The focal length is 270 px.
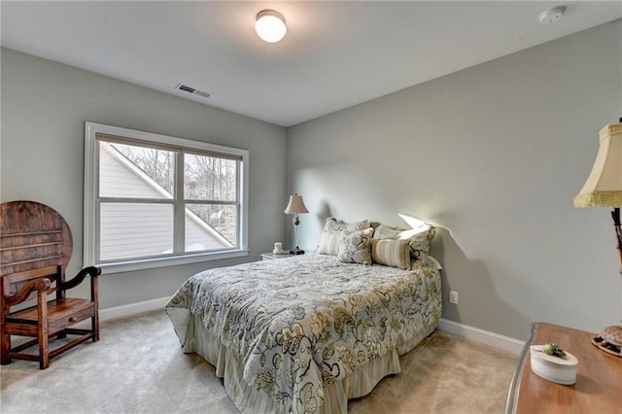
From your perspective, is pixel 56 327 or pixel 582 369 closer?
pixel 582 369

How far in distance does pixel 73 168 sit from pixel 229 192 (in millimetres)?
1795

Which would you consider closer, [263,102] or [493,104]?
[493,104]

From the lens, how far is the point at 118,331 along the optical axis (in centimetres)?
270

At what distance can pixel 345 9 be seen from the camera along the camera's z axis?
1924 millimetres

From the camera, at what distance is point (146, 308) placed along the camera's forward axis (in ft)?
10.6

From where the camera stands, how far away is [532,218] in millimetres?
2344

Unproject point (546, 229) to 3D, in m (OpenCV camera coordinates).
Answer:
(1.96, 0.19, 2.28)

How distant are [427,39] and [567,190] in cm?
166

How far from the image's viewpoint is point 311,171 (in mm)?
4293

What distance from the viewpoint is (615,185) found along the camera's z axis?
3.39ft

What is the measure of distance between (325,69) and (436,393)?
2.88 meters

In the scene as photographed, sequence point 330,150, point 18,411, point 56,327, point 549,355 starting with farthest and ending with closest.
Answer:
1. point 330,150
2. point 56,327
3. point 18,411
4. point 549,355

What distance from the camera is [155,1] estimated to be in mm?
1863

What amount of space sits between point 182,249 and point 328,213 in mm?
2037

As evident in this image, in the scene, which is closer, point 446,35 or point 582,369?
point 582,369

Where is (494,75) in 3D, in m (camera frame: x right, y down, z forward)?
(1.70, -1.22, 2.54)

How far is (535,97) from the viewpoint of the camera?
91.8 inches

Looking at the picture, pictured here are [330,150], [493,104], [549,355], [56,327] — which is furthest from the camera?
[330,150]

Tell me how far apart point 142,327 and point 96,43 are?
2684mm

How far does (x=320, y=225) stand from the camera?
415cm

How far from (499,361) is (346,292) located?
1.51m

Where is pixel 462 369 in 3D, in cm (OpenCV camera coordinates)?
(117, 126, 212)
